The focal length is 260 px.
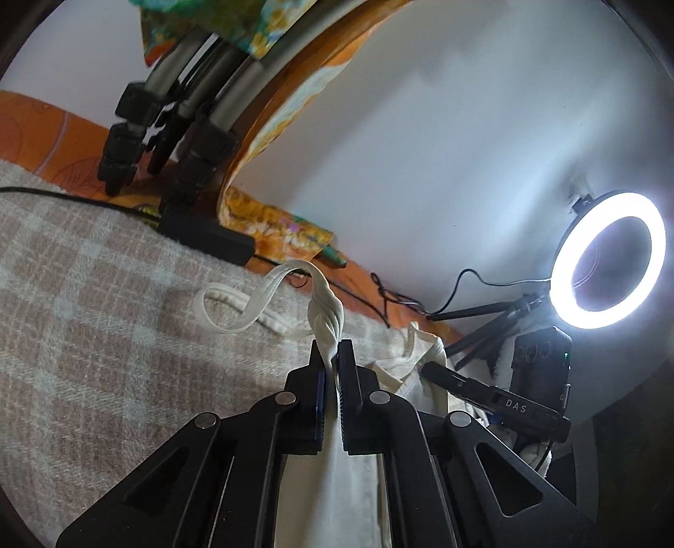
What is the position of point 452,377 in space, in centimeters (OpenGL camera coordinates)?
(10.0, -8.2, -19.0)

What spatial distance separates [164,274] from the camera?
12.3 centimetres

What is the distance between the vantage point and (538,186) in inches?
8.91

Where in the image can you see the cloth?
(337, 485)

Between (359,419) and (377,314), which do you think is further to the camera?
(377,314)

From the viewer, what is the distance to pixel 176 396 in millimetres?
97

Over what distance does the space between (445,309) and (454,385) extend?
0.264m

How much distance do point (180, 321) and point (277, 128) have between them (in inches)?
4.77

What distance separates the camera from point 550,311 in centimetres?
30.7

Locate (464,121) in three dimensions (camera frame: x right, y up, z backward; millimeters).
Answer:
(112, 134, -170)

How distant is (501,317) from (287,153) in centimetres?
35.5

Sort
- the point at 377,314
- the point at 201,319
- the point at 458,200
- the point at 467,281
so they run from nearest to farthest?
the point at 201,319 → the point at 458,200 → the point at 377,314 → the point at 467,281

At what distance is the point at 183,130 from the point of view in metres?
0.128

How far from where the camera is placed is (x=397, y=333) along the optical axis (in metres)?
0.303

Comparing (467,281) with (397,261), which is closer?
(397,261)

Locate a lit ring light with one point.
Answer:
(611, 257)

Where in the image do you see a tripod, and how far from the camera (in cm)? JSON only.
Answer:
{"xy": [169, 139], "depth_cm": 12.8}

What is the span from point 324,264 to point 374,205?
0.076 metres

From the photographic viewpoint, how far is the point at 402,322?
0.335m

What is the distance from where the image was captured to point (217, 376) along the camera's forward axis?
0.120 meters
